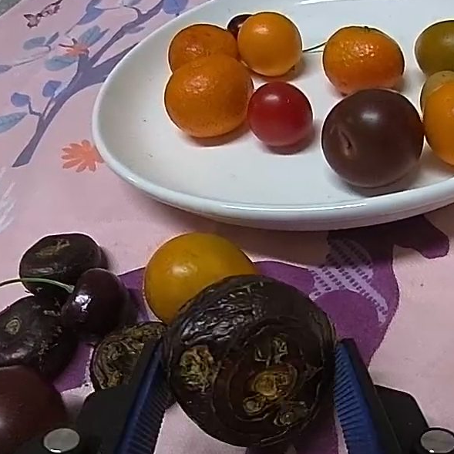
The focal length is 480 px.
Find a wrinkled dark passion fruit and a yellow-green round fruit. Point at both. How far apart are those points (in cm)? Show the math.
Wrinkled dark passion fruit: at (247, 351), depth ≈ 10.8 cm
Yellow-green round fruit: at (452, 45), depth ≈ 20.4 cm
Gap across the image ≈ 15.4 cm
Depth gap = 20.4 − 10.8 = 9.6 cm
Total distance = √(gap across the image² + depth gap²) = √(15.4² + 9.6²) = 18.1 cm
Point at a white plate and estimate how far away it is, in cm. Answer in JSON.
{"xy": [238, 181], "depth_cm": 21.5}
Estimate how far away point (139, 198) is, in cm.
23.1
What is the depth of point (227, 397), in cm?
10.8
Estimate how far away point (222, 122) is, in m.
0.225
